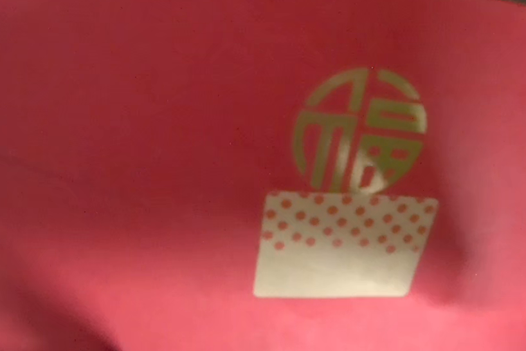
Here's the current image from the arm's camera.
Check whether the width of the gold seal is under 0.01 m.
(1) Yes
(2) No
2

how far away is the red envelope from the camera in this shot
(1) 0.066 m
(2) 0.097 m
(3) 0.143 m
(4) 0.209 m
1

